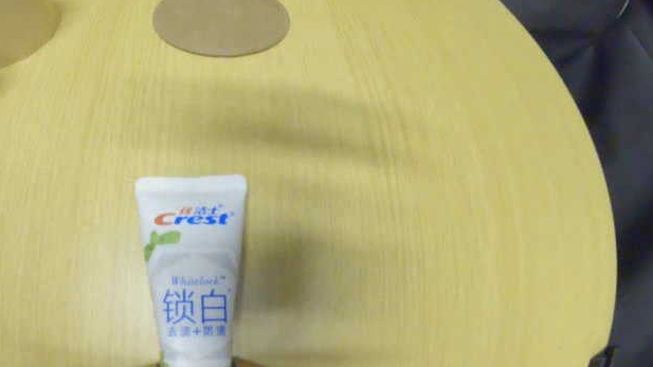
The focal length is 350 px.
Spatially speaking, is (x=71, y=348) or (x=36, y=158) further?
(x=36, y=158)

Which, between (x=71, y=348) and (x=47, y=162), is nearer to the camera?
(x=71, y=348)

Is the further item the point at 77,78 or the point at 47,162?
the point at 77,78

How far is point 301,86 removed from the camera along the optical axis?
0.633 ft

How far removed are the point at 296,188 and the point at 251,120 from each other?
0.158ft

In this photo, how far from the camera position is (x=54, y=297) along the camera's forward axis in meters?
0.111

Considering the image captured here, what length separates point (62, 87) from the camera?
14.8 cm

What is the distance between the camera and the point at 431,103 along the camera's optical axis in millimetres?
223

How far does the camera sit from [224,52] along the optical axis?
18.6 cm

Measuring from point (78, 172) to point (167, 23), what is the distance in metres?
0.127

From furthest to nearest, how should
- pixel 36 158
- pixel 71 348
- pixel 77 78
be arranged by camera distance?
pixel 77 78 → pixel 36 158 → pixel 71 348

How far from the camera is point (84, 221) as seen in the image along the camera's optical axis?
12.8 centimetres

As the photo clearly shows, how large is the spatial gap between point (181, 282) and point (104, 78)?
0.473ft

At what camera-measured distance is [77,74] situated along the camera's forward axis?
154 mm

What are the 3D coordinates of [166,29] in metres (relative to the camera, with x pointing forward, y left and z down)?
(0.181, 0.091, -0.118)

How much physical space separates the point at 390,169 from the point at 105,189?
152 mm

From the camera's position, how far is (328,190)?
174 mm

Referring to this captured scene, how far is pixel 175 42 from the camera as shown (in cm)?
17.8

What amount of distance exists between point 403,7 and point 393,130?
16.2 cm

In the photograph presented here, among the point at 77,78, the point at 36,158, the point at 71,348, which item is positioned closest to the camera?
the point at 71,348

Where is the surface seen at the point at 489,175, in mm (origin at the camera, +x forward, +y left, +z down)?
(219, -117, -10)

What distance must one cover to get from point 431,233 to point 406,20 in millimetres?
200

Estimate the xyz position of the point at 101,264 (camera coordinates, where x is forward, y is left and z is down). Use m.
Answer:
(0.125, 0.101, 0.042)
